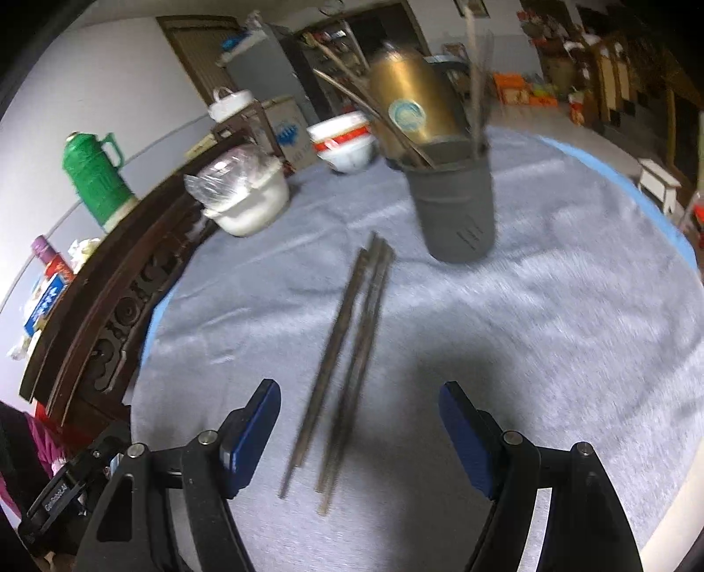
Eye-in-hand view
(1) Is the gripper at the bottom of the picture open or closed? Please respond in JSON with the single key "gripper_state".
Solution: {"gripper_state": "open"}
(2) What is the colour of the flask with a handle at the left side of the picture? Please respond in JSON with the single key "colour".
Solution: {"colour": "green"}
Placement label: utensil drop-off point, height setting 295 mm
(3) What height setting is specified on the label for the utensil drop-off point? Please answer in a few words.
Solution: 295 mm
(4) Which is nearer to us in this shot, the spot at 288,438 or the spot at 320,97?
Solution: The spot at 288,438 is closer.
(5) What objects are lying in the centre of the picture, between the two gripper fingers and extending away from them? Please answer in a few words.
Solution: Thin brown chopsticks
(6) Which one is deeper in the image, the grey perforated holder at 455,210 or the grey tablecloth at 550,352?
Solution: The grey perforated holder is the more distant one.
